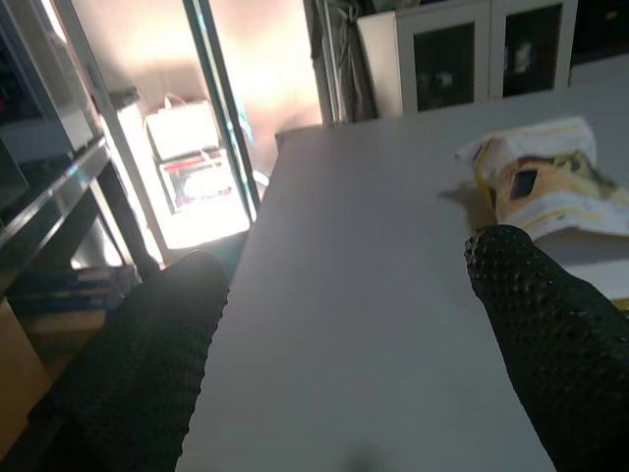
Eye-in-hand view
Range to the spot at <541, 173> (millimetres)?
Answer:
277 millimetres
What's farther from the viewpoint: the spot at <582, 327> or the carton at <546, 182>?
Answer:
the carton at <546, 182>
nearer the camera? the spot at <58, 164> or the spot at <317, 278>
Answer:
the spot at <317, 278>
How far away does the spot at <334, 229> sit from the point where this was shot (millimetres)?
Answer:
387 millimetres
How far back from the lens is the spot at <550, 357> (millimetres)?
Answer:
70 millimetres
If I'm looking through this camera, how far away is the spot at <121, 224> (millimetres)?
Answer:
1242 millimetres
